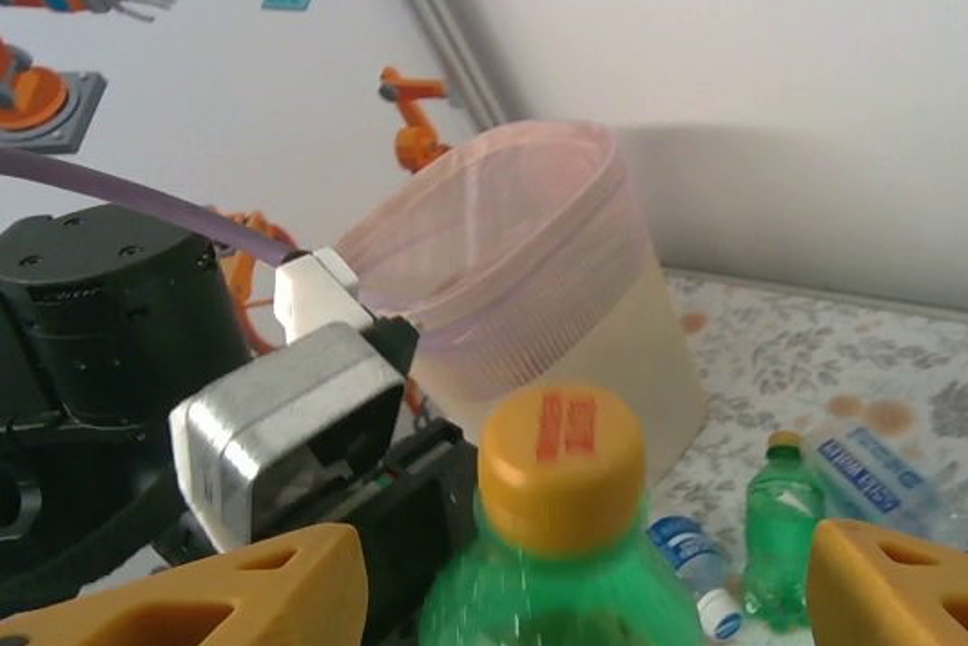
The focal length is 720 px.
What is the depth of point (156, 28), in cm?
68.7
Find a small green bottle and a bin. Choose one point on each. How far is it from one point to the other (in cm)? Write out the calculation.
Small green bottle: pixel (780, 525), depth ≈ 52.8 cm
Bin: pixel (544, 300), depth ≈ 52.3 cm
Difference in the image plane ≈ 24.1 cm
Depth difference = 52.8 − 52.3 = 0.5 cm
Straight-line distance = √(difference in the image plane² + depth difference²) = √(24.1² + 0.5²) = 24.1 cm
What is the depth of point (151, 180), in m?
0.701
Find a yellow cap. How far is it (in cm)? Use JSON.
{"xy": [561, 460], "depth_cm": 11.7}
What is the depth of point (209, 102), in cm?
72.8
